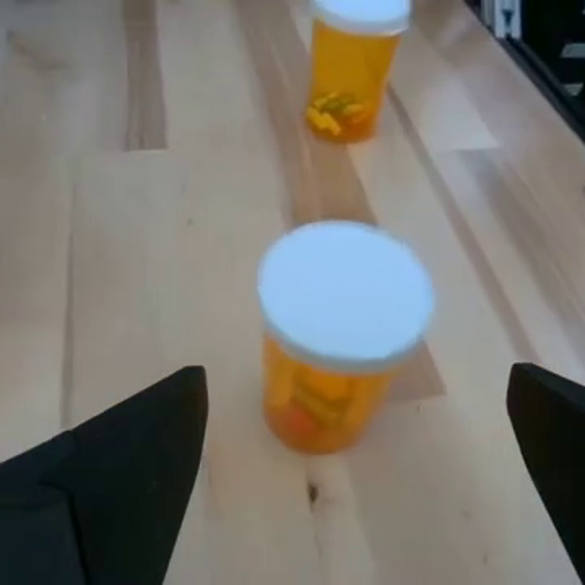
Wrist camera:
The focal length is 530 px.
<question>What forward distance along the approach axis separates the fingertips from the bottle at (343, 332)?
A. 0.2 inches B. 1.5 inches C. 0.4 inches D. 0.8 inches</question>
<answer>D</answer>
